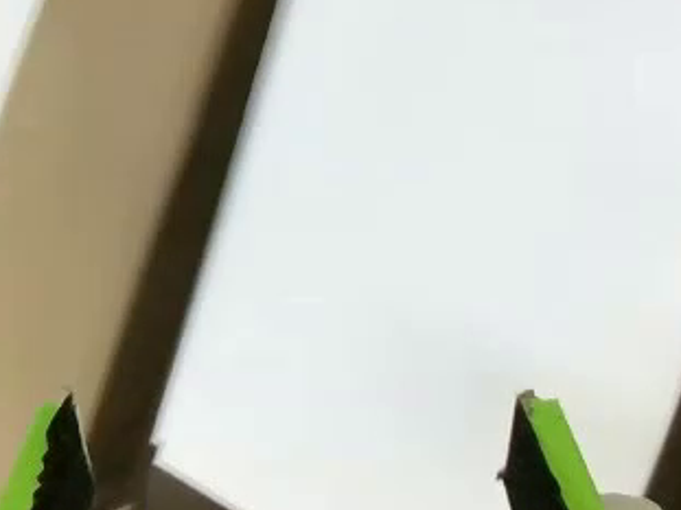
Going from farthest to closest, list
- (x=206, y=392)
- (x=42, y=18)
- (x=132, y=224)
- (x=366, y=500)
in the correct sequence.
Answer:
(x=42, y=18) → (x=132, y=224) → (x=206, y=392) → (x=366, y=500)

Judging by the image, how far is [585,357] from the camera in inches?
12.31

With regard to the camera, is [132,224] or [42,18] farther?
[42,18]

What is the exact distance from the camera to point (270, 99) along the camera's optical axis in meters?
0.38

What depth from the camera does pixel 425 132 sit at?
34.4 cm

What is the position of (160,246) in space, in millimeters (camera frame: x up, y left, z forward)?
(4, 87, 379)

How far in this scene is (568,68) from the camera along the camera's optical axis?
0.32 metres

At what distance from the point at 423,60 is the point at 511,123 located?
0.164ft

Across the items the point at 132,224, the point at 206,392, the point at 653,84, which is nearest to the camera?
the point at 653,84

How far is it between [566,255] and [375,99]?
0.364 feet

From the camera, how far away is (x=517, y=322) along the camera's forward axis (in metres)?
0.33

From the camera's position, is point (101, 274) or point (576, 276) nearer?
point (576, 276)

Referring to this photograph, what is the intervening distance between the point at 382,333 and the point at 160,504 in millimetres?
155

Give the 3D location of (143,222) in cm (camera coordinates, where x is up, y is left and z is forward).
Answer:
(1.7, 10.6, 41.8)

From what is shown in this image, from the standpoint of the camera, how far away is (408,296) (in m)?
0.35

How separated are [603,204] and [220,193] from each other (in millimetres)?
182

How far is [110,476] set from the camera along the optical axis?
0.40 metres

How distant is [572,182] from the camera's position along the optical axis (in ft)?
1.04

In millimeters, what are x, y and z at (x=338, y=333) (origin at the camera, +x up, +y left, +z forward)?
(-36, 1, 359)

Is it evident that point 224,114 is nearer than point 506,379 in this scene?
No

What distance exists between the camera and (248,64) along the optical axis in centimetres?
37.2

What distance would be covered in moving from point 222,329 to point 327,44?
0.15 m

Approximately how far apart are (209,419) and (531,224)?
184mm
